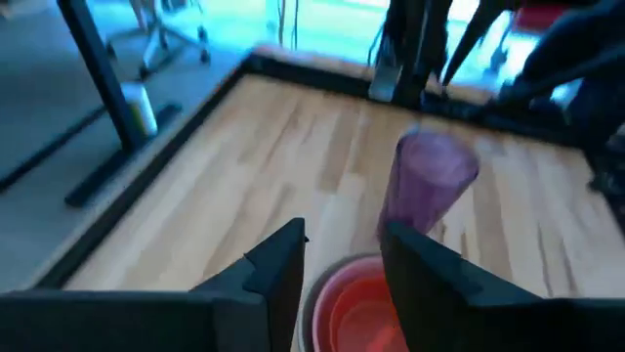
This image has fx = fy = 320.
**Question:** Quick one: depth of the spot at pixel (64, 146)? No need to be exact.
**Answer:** 1535 millimetres

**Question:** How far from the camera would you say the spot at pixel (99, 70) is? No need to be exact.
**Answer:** 1242 millimetres

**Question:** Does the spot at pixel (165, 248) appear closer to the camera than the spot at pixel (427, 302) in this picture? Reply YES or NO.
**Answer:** NO

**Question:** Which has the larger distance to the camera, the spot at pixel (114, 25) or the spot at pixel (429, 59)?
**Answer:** The spot at pixel (114, 25)

